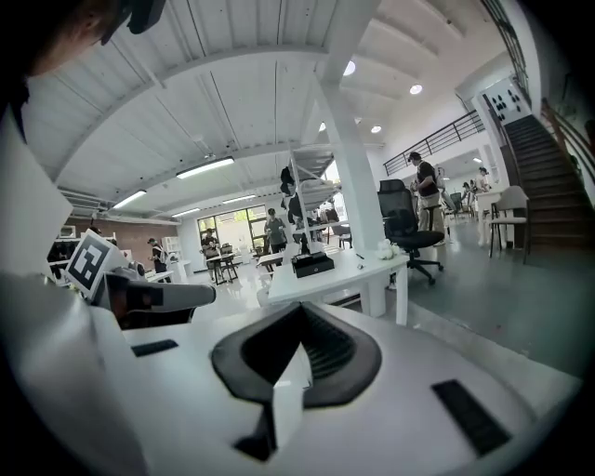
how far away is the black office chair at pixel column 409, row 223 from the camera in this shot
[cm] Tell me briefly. That's 143.4 centimeters.
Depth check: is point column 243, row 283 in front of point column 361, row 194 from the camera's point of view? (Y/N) N.
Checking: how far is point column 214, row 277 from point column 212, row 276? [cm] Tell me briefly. About 12.7 centimeters, straight-line.
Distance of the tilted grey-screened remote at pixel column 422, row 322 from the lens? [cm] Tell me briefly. This photo doesn't show any tilted grey-screened remote.
